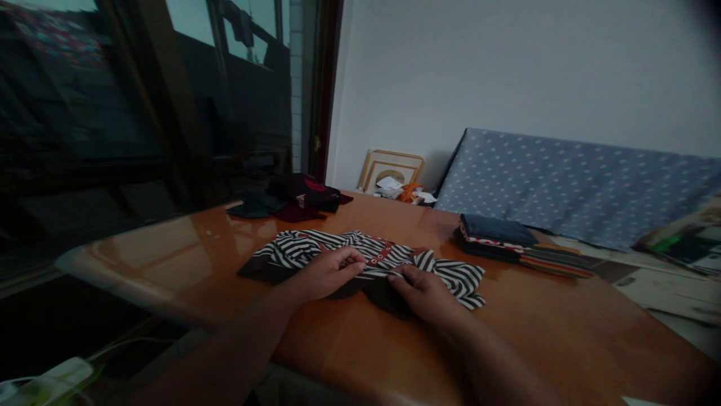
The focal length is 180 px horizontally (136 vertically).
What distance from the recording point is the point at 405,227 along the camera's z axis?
64.8 cm

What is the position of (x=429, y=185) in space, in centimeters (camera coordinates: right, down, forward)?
(54.4, -24.7, 144.5)

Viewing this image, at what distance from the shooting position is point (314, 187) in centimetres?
64.9

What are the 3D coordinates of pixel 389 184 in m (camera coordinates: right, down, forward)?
(0.226, -0.267, 1.499)

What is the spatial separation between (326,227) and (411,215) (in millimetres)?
377

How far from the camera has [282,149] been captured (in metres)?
1.950

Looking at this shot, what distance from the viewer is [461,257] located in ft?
1.684

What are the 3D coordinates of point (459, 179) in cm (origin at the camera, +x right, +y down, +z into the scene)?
(68.0, -26.7, 125.8)

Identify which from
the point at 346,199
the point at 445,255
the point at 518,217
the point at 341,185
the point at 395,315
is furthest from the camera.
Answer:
the point at 341,185

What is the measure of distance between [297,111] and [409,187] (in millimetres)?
1100

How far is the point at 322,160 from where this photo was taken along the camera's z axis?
1.431 metres

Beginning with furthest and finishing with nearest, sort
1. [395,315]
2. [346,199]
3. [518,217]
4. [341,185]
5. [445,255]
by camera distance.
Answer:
[341,185] → [518,217] → [346,199] → [445,255] → [395,315]

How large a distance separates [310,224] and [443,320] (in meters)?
0.452

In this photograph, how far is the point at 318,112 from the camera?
1.217 m

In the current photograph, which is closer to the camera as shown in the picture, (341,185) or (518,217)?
(518,217)

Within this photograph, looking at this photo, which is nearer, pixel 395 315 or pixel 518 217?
pixel 395 315

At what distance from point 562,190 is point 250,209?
1.740 meters

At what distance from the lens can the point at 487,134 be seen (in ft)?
3.566

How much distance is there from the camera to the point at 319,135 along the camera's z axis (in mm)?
1314

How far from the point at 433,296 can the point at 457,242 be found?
405mm

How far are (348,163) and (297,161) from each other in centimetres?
43.7

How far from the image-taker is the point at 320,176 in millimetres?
1500
